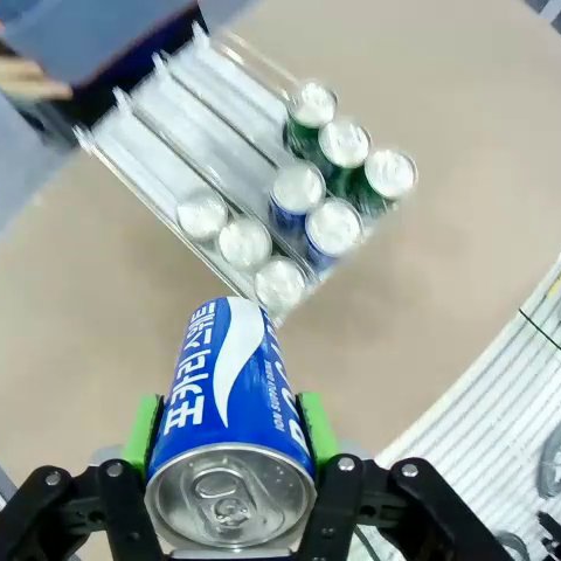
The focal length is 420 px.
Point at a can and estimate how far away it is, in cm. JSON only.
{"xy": [231, 464], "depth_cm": 10.1}
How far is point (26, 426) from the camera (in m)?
0.545
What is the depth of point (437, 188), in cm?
50.2
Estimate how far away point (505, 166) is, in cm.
49.1
